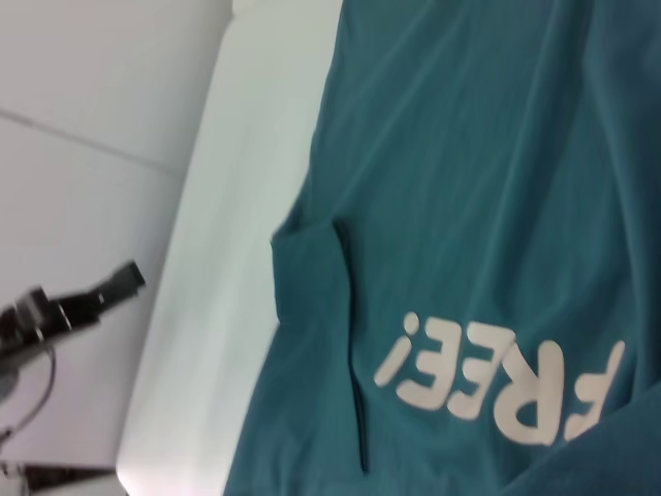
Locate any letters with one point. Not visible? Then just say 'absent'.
(521,389)
